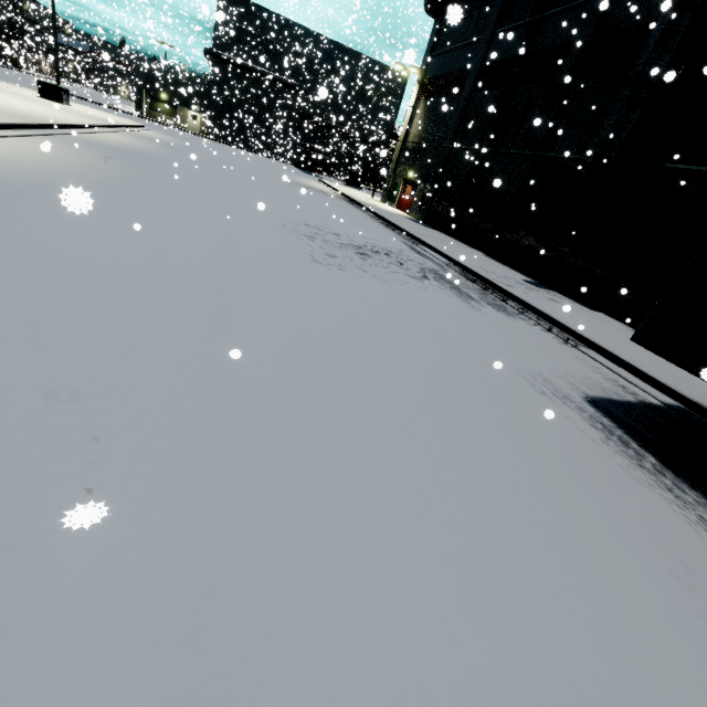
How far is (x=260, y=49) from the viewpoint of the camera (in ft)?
143

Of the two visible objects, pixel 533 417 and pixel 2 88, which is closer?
pixel 533 417

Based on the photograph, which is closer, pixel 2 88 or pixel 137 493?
pixel 137 493

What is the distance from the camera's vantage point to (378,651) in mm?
1923

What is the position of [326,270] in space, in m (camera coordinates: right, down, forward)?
(-0.63, -1.94, 8.23)

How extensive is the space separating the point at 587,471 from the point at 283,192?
62.4 ft

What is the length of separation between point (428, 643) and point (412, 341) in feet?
14.3

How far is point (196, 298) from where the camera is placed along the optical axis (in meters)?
4.99

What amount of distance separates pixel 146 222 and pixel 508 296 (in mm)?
10100

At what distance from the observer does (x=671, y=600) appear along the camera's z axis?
2.80 meters

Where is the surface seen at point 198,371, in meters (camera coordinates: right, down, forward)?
(-1.57, 0.18, 3.58)

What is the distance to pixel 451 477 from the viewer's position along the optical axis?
330 centimetres

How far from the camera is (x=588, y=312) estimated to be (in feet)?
40.1

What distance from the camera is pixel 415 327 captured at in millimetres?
6598

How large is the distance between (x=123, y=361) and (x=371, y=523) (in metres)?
2.74

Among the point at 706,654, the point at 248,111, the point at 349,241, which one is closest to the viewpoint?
the point at 706,654

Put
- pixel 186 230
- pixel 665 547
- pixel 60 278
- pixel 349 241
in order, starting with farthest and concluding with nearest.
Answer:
1. pixel 349 241
2. pixel 186 230
3. pixel 60 278
4. pixel 665 547

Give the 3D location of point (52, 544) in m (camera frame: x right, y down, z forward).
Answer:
(-1.64, 1.04, 1.93)

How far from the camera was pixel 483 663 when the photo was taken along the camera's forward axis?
6.64 feet

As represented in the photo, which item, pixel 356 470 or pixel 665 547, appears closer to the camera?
pixel 356 470

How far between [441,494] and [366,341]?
2.77m

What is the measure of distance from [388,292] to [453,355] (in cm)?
275

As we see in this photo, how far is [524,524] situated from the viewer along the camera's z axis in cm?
306
